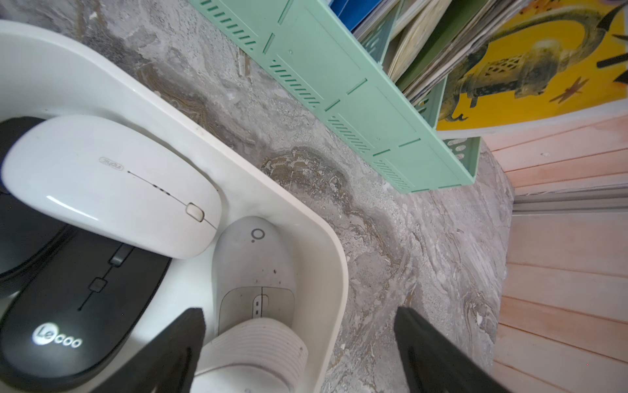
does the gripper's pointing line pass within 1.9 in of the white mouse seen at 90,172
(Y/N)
N
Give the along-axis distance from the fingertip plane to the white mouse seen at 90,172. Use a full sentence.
Only counting the approach direction, the white mouse seen at 90,172 is forward of the fingertip plane by 4.6 cm.
